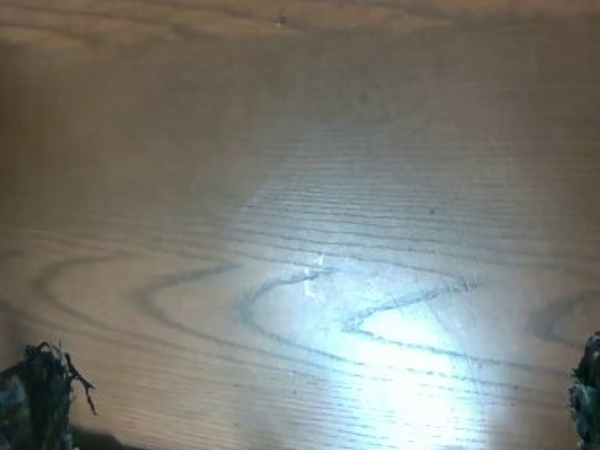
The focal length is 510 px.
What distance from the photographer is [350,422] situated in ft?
1.424

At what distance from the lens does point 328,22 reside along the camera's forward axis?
35.5 cm

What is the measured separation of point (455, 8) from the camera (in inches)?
13.01

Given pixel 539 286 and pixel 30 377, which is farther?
pixel 539 286

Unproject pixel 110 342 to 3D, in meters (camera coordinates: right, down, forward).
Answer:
(-0.178, 0.111, 0.485)

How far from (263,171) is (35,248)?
0.244m

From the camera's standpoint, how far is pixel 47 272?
484 millimetres

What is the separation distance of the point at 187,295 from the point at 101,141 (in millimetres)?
150

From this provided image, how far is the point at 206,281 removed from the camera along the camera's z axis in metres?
0.438

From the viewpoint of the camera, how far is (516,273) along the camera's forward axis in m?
0.364

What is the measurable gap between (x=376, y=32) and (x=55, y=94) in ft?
0.903

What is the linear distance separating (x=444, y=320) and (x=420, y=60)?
19.3 centimetres

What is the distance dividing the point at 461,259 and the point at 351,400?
0.503 ft

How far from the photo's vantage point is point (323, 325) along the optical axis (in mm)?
417

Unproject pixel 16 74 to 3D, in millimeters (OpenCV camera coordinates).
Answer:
(-245, -130, 437)

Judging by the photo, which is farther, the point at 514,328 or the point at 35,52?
the point at 35,52

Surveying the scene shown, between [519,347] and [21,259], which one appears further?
[21,259]

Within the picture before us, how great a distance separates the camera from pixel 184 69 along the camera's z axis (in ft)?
1.292

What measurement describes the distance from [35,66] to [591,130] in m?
0.435

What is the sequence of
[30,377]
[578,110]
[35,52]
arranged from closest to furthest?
[30,377] → [578,110] → [35,52]

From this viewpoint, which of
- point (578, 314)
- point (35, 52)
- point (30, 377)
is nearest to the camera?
point (30, 377)

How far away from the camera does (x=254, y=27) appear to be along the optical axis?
37.0 centimetres

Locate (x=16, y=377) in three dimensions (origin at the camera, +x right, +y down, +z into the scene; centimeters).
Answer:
(-4.6, 2.4, 8.3)
